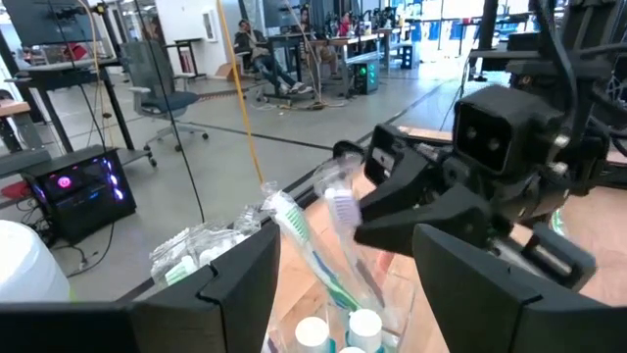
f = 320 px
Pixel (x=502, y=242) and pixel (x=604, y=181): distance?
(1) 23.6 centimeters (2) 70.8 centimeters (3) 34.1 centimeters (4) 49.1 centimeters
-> (4) 49.1 centimeters
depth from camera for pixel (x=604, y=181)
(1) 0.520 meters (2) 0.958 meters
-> (1) 0.520 meters
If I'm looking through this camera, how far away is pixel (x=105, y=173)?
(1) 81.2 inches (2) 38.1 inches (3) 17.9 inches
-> (1) 81.2 inches
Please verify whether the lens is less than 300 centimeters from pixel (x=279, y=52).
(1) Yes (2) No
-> (2) No
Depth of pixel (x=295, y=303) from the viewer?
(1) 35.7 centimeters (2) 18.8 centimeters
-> (1) 35.7 centimeters
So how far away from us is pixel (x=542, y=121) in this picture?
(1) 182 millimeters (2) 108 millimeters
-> (1) 182 millimeters
